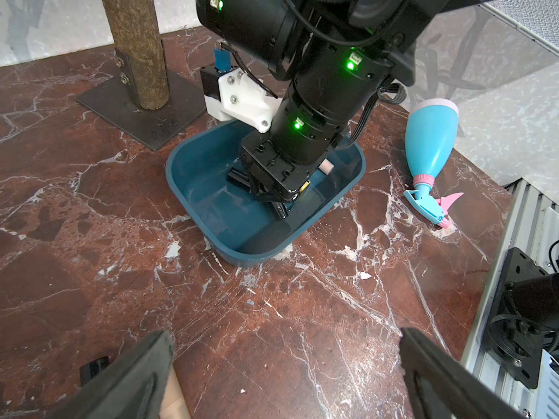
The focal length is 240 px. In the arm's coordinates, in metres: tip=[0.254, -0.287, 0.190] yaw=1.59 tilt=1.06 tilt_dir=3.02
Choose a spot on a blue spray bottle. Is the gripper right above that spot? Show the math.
Blue spray bottle: pixel (430, 141)
Going straight down, the gripper lands at: (242, 358)
Offset right in the image: about 0.294 m
Offset up in the image: about 0.301 m
Image right, in the arm's axes = (cos(yaw), sin(yaw)) = (cos(1.59), sin(1.59)) = (-0.019, 1.000)
Image up, in the arm's axes = (-sin(yaw), cos(yaw)) = (-1.000, -0.019)
Move = offset right * image right + offset up * image up = 0.294 * (-0.019, 1.000) + 0.301 * (-1.000, -0.019) = (-0.307, 0.288) m
Target = tip + move = (0.254, -0.287) + (-0.307, 0.288) = (-0.053, 0.001) m
Length of the move = sqrt((-0.307)^2 + 0.288^2) = 0.421 m
Lined up (within 0.02 m)? 0.421 >= 0.02, so no
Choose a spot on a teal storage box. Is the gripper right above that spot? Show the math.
Teal storage box: pixel (204, 170)
Going straight down, the gripper lands at: (242, 358)
Offset right in the image: about -0.071 m
Offset up in the image: about 0.206 m
Image right, in the arm's axes = (cos(yaw), sin(yaw)) = (cos(1.59), sin(1.59)) = (-0.019, 1.000)
Image up, in the arm's axes = (-sin(yaw), cos(yaw)) = (-1.000, -0.019)
Move = offset right * image right + offset up * image up = -0.071 * (-0.019, 1.000) + 0.206 * (-1.000, -0.019) = (-0.205, -0.075) m
Target = tip + move = (0.254, -0.287) + (-0.205, -0.075) = (0.049, -0.362) m
Length of the move = sqrt((-0.205)^2 + (-0.075)^2) = 0.218 m
Lined up (within 0.02 m)? 0.218 >= 0.02, so no
